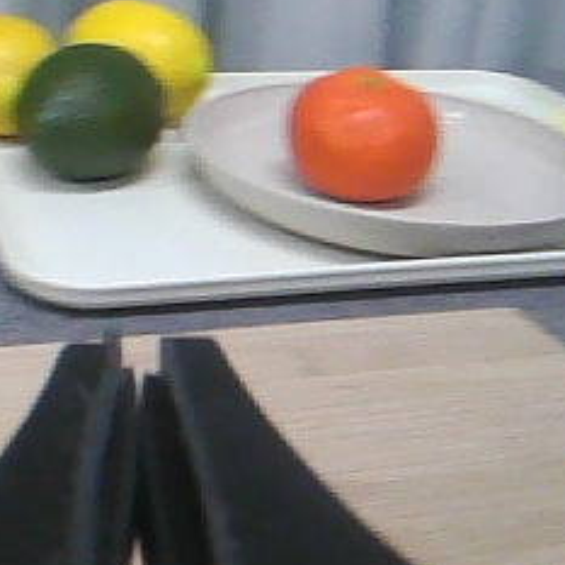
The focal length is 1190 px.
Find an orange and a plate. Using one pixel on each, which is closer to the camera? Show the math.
Orange: pixel (364, 127), depth: about 53.7 cm
Plate: pixel (510, 187), depth: about 60.4 cm
Depths: 53.7 < 60.4
Closer to the camera: orange
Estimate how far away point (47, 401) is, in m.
0.107
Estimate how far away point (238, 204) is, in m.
0.537
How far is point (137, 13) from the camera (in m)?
0.650
